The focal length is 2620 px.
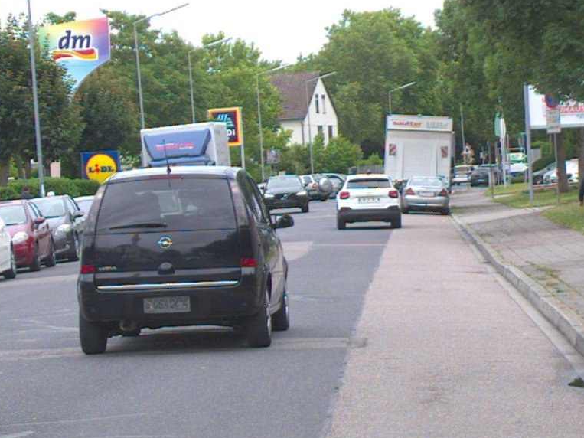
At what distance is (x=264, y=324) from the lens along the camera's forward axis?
2248cm

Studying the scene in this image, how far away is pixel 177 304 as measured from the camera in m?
22.0

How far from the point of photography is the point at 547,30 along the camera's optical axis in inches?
2432

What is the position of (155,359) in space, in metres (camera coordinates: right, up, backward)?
(-1.14, -1.16, -21.80)

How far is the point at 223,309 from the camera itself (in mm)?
21978

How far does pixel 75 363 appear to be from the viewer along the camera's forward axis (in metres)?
22.0

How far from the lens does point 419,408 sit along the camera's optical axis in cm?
1695

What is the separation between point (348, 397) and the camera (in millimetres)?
17967

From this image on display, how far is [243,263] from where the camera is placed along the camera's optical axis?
72.3ft

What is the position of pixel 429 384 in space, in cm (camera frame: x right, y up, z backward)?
(99, -119, -1897)

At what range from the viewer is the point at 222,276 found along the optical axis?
72.2 feet
